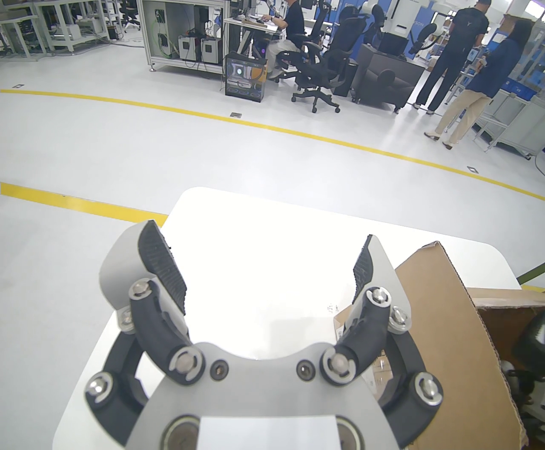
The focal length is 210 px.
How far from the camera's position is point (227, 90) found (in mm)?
2482

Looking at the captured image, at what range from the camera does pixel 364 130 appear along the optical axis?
239.5 cm

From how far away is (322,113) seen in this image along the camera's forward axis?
98.89 inches

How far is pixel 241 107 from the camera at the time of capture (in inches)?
91.09

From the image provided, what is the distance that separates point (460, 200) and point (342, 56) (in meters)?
1.96

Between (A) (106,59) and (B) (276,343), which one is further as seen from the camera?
(A) (106,59)

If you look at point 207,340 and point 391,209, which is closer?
point 207,340

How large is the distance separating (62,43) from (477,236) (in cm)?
601.3

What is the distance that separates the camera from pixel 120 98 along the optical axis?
6.922ft

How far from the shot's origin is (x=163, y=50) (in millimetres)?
2661

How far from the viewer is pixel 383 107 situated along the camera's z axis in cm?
307.3

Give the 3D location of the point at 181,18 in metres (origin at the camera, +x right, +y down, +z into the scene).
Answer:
(-1.116, -2.771, 2.497)

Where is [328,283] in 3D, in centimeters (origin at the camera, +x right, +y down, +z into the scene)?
(14.1, 12.5, 44.8)

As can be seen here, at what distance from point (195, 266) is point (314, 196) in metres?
1.27

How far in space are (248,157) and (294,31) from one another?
2.09m

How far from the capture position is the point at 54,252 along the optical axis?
1.01 metres

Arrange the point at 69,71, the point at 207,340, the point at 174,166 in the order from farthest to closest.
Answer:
the point at 69,71 > the point at 174,166 > the point at 207,340

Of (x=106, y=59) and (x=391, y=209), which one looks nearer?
(x=391, y=209)

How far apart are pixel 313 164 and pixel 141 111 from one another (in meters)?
1.80

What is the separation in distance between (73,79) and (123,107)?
1154 millimetres

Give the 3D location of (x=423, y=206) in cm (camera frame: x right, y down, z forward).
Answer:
(132.3, -16.8, 165.3)

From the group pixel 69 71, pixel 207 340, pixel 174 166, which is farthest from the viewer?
pixel 69 71

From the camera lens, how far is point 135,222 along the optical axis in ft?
3.93
